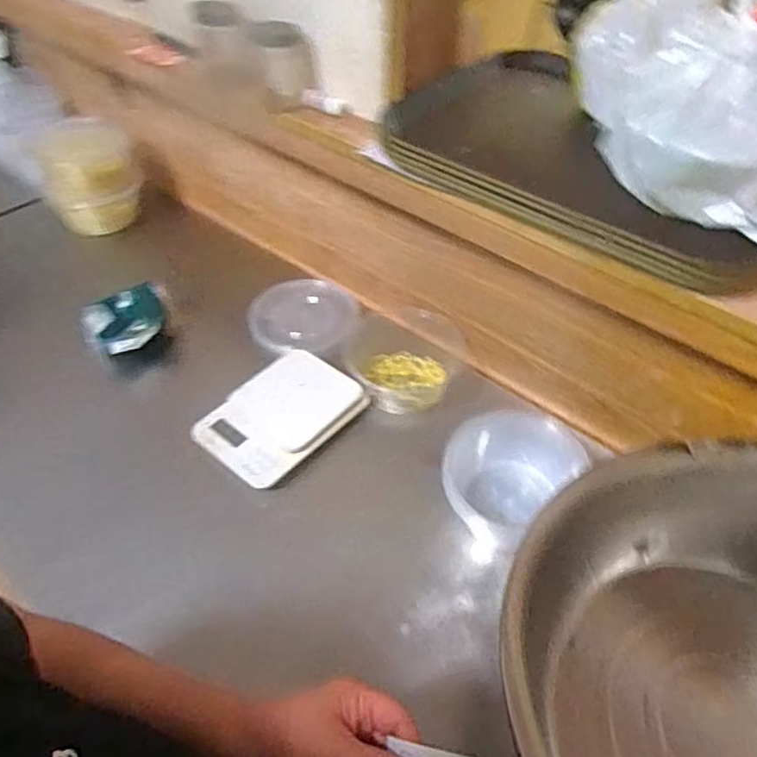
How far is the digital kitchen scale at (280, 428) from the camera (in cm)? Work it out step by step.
Edge pixels: (224, 466), (338, 369)
Real size ≈ 19.8 cm
Apparent size = sqrt((338 - 224)^2 + (466 - 369)^2) = 150 px
Focal length ≈ 600 px
Distance = focal length * real size / apparent size = 600 * 19.8 / 150 = 79.2 cm
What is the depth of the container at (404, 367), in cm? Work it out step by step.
Edge pixels: (344, 361), (464, 361)
Real size ≈ 17.8 cm
Apparent size = 464 - 344 = 120 px
Distance = focal length * real size / apparent size = 600 * 17.8 / 120 = 89.0 cm
